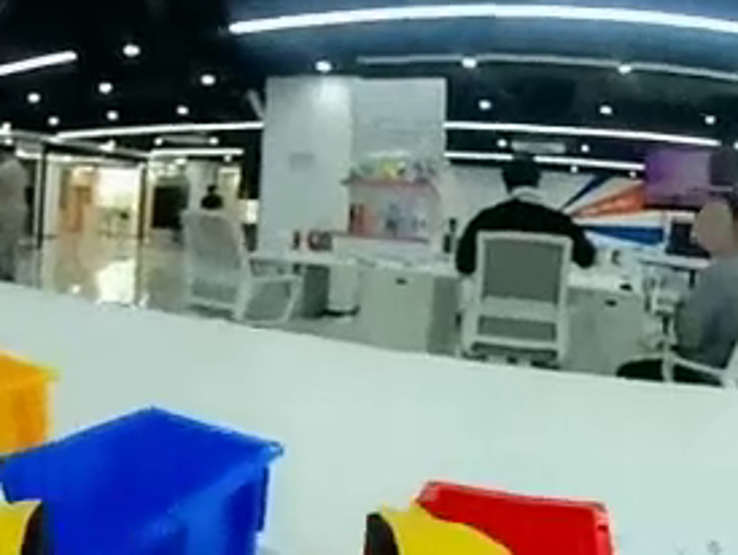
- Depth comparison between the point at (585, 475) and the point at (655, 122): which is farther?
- the point at (655, 122)
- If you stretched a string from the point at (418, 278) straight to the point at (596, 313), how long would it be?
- 1.02 m
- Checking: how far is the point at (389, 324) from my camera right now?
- 3.25 m
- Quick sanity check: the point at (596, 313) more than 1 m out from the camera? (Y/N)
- Y
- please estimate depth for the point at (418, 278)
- 3.20 m
